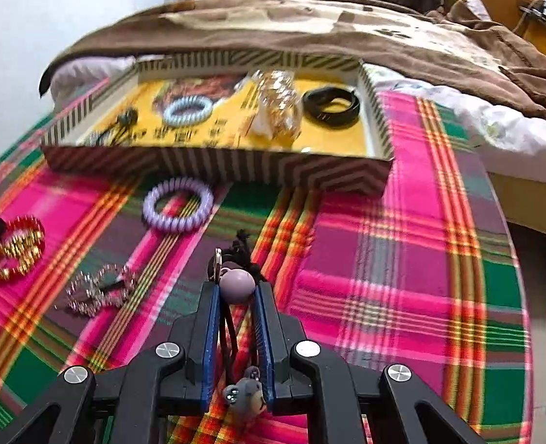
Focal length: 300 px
**Camera-to-pixel (419, 18) range? Roughly is fine. Spell it out.**
Fifty-two inches.

**Camera-to-pixel (84, 4) range? Roughly is fine. Spell it out.**
Forty-three inches.

**Camera-to-pixel (380, 220) range? Roughly is fine. Spell it out.**
Eight inches.

**Camera-to-pixel (130, 297) range? Roughly is fine. Spell it out.**
Six inches.

**Camera-to-pixel (335, 5) range? Roughly is fine. Spell it out.**
Forty-nine inches.

